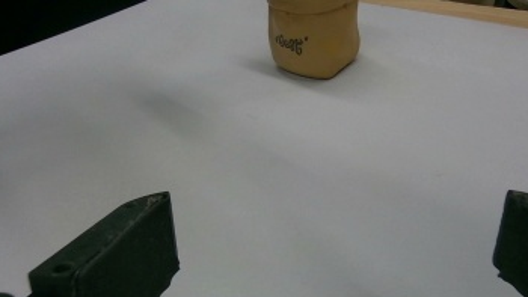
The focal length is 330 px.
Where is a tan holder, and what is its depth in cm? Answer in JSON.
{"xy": [313, 38], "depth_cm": 27.0}
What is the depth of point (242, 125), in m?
0.27
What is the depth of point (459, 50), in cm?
30.1
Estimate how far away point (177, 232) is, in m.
0.20
